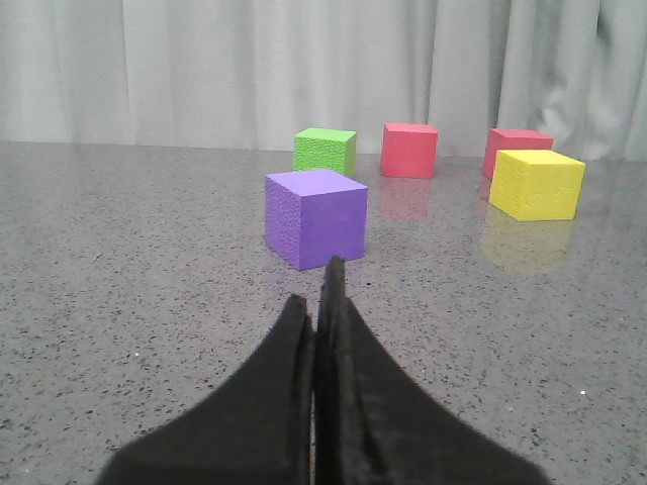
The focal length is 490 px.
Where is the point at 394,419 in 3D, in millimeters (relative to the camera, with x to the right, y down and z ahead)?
(9, 26, 65)

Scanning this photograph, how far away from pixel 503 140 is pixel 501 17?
22.7 centimetres

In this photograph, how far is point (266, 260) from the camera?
15.27 inches

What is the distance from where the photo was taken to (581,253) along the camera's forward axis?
16.95 inches

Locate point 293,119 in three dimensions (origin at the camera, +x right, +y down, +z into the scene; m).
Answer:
(-0.046, -0.151, 0.745)

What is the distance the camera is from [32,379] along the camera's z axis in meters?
0.246

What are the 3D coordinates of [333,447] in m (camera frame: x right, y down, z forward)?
(0.001, 0.035, 0.076)

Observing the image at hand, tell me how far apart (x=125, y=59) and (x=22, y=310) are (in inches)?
19.19

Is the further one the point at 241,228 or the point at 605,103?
the point at 605,103

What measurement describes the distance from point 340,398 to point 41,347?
252 mm

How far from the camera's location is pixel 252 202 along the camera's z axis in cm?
51.8

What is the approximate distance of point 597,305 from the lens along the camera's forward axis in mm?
345

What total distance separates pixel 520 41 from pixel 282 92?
0.351 meters

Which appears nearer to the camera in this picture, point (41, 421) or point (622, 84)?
point (41, 421)

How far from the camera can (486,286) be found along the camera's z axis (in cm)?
36.3

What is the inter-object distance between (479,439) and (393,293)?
0.286 metres

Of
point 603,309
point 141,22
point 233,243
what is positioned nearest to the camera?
point 603,309

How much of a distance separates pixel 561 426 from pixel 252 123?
23.75 inches

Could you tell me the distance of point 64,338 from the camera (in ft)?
0.914

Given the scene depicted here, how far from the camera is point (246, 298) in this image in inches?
12.96

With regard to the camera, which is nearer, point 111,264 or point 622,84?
point 111,264

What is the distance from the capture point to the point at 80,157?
0.655 metres

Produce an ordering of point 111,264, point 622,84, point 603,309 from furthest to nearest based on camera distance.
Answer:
1. point 622,84
2. point 111,264
3. point 603,309
